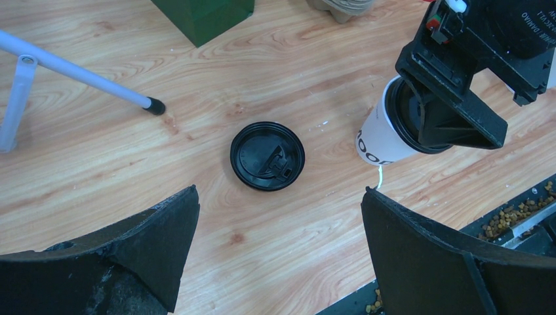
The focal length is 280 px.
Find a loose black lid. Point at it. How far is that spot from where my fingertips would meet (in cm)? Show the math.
Where the fingertips would meet: at (280, 193), depth ≈ 14.9 cm
Loose black lid: at (267, 157), depth ≈ 36.2 cm
Forward = object depth - fingertip depth = 36.2 - 14.9 = 21.3 cm
Right of the fingertips ≈ -1.8 cm
Down from the fingertips ≈ -2.1 cm
Straight-line distance = sqrt(forward^2 + right^2 + down^2) = sqrt(21.3^2 + (-1.8)^2 + (-2.1)^2) = 21.5 cm
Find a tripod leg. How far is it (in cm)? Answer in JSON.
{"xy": [79, 75], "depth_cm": 25.5}
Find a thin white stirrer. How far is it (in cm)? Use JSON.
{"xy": [380, 178], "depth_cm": 39.0}
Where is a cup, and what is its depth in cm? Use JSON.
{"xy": [376, 140], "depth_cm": 34.0}
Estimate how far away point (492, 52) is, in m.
0.18
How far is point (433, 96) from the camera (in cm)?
20.7
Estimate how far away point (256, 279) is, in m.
0.33
